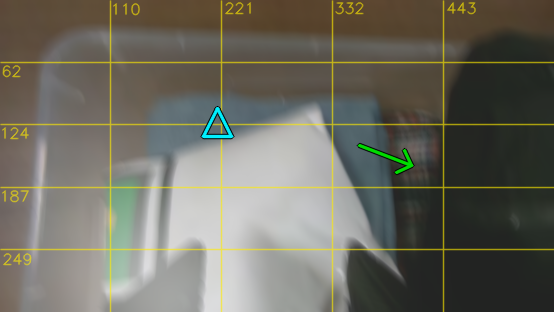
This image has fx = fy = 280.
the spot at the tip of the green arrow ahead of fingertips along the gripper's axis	139 millimeters
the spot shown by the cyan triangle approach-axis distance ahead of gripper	96 millimeters
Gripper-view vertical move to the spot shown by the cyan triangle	up
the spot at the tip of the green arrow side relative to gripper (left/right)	right
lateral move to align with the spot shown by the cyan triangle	left by 37 millimeters
